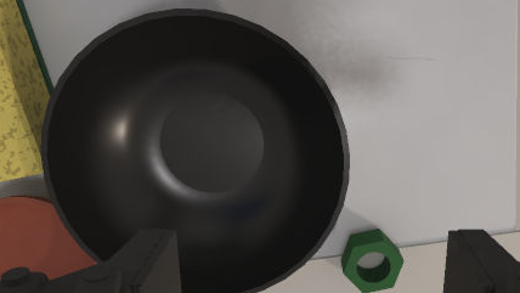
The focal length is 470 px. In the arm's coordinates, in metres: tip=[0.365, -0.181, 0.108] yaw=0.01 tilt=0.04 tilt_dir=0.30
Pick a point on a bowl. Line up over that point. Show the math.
Bowl: at (197, 148)
Where the gripper would land: (300, 122)
Gap right in the image ~ -0.060 m
Gap up in the image ~ -0.017 m
Image right, in the arm's axes = (cos(yaw), sin(yaw)) = (cos(0.01), sin(0.01)) = (1.000, 0.010)
Image up, in the arm's axes = (-sin(yaw), cos(yaw)) = (-0.010, 1.000)
Move = gap right * image right + gap up * image up = -0.060 * (1.000, 0.010) + (-0.017) * (-0.010, 1.000) = (-0.060, -0.018) m
New position = tip + move = (0.365, -0.181) + (-0.060, -0.018) = (0.305, -0.199) m
Length of the move = sqrt((-0.060)**2 + (-0.018)**2) = 0.063 m
Lined up before the move (within 0.02 m)? 0.063 >= 0.02, so no
